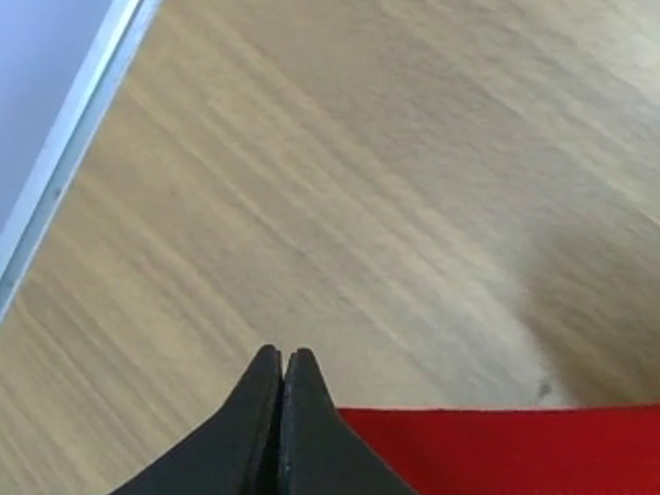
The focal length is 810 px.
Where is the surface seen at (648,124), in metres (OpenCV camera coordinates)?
(0.071, -0.027, 0.182)

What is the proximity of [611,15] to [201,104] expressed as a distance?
121 millimetres

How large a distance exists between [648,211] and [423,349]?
67 mm

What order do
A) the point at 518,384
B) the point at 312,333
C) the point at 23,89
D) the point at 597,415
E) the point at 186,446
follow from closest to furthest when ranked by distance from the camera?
the point at 186,446
the point at 597,415
the point at 518,384
the point at 312,333
the point at 23,89

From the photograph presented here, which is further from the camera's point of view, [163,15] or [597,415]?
[163,15]

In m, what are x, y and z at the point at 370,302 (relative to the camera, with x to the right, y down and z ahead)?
(0.011, 0.015, 0.222)

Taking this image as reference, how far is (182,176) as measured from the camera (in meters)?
0.253

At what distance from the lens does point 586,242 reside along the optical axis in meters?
0.191

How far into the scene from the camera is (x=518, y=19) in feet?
0.638

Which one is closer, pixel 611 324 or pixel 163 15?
pixel 611 324

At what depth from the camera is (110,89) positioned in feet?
0.953

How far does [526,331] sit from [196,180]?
0.363 feet

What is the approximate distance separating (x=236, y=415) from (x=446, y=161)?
4.57 inches

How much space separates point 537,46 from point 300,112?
0.224 feet

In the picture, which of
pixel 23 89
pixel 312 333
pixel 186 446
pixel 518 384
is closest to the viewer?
pixel 186 446

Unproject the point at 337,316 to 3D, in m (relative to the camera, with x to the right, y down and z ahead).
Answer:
(0.002, 0.020, 0.228)

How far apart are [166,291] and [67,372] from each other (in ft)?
0.195

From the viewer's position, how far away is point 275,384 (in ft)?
0.405

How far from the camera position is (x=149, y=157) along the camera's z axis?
25.9 centimetres

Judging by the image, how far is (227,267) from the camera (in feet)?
0.809

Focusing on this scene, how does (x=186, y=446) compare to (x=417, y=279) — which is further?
(x=417, y=279)

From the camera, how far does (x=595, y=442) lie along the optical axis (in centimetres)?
17.1

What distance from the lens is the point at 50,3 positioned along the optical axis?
0.916 feet
